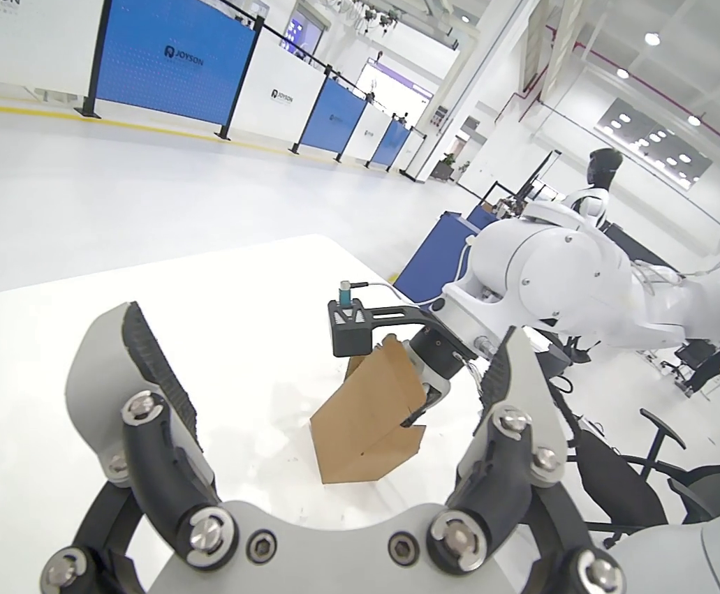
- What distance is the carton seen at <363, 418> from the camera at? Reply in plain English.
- It's roughly 0.3 metres from the lens.
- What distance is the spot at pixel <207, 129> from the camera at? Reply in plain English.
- It's roughly 3.4 metres from the lens.
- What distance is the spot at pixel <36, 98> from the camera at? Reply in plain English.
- It's roughly 2.0 metres from the lens.
